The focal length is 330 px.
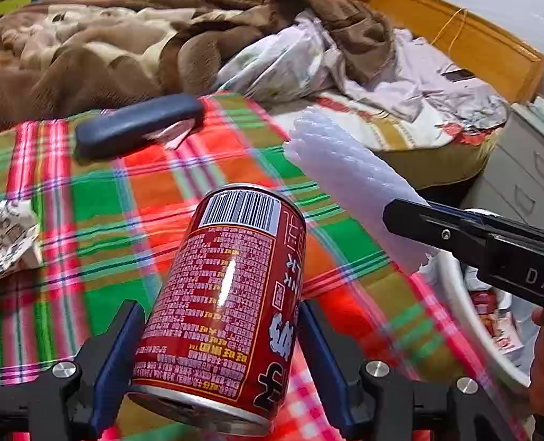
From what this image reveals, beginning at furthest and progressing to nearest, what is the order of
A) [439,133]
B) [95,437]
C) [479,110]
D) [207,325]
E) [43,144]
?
[479,110] → [439,133] → [43,144] → [207,325] → [95,437]

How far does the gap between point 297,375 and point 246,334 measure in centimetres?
11.0

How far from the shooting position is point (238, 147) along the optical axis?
1.079 ft

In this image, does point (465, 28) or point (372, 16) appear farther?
point (465, 28)

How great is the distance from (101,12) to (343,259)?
100.5cm

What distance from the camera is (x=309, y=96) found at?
29.96 inches

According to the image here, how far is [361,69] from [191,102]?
2.334 ft

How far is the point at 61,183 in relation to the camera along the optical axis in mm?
235

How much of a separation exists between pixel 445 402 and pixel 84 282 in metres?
0.205

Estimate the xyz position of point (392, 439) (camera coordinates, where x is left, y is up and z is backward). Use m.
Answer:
(-0.028, -0.046, -0.055)

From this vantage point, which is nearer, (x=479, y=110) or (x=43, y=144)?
(x=43, y=144)

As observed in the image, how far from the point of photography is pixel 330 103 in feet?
2.511

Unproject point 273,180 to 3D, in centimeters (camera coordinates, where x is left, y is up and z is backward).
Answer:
(-0.2, 3.8, -30.3)

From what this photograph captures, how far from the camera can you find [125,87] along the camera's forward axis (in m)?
0.429

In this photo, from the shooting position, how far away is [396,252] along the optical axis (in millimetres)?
168

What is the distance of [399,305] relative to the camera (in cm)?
23.1

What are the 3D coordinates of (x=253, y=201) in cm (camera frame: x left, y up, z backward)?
(0.7, 0.7, -12.0)

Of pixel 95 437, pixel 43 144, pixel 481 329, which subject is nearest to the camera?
pixel 95 437

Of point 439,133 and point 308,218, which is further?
point 439,133

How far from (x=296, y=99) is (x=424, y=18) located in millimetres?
1254

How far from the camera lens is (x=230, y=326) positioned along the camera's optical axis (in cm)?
8.9

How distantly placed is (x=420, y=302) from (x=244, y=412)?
205 millimetres

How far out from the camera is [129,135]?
11.04 inches
